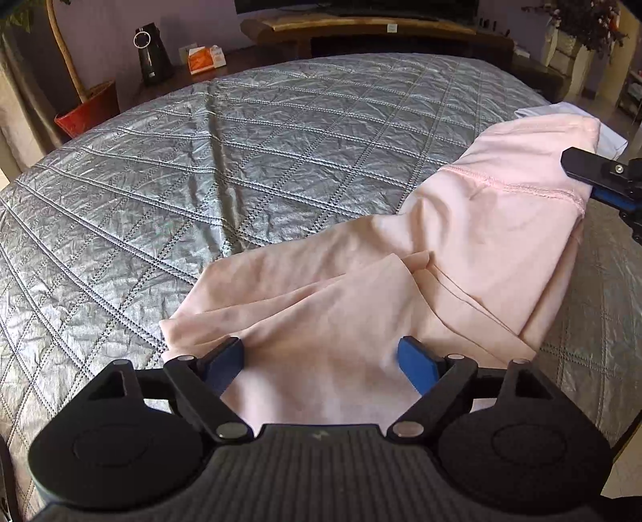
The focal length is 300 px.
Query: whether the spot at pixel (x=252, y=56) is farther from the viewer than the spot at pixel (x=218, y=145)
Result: Yes
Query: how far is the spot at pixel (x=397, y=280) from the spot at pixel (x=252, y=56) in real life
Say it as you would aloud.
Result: One thousand eighty-eight millimetres
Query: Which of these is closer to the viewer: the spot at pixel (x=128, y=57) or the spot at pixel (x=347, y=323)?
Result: The spot at pixel (x=347, y=323)
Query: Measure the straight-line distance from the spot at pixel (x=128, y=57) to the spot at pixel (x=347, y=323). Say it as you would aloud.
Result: One thousand three hundred seventy-six millimetres
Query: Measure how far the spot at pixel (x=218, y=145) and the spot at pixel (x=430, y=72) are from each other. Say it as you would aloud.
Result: Three hundred ninety millimetres
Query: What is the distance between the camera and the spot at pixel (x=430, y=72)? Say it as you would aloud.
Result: Four hundred eight millimetres
